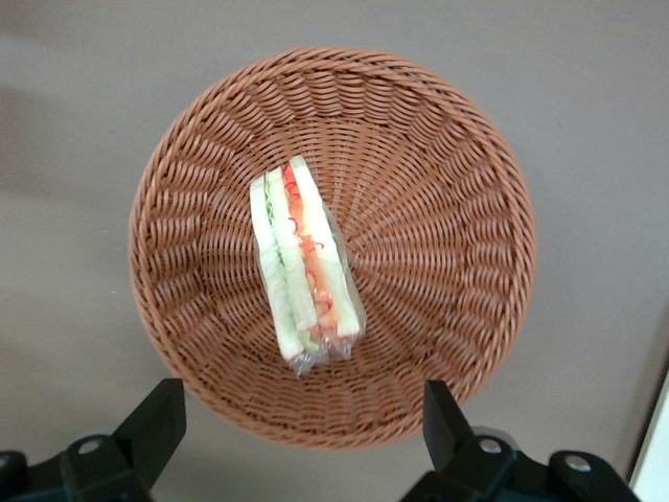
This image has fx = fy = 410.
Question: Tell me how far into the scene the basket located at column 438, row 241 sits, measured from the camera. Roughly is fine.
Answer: 13 inches

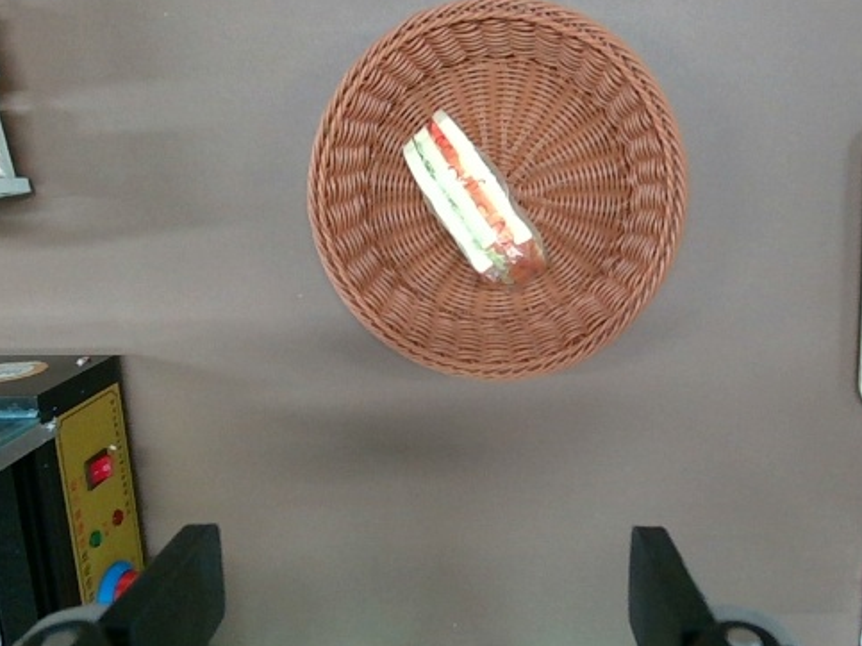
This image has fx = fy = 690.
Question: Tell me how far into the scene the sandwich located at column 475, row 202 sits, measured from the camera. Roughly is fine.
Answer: 19 inches

